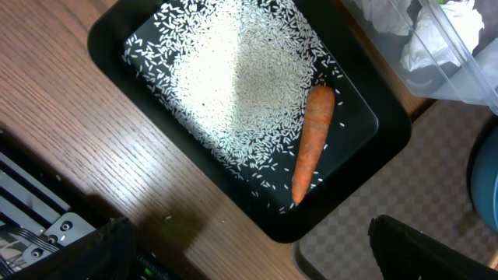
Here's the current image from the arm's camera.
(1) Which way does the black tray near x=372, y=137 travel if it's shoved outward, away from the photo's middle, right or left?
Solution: Right.
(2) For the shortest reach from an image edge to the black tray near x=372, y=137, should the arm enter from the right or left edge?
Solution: Right.
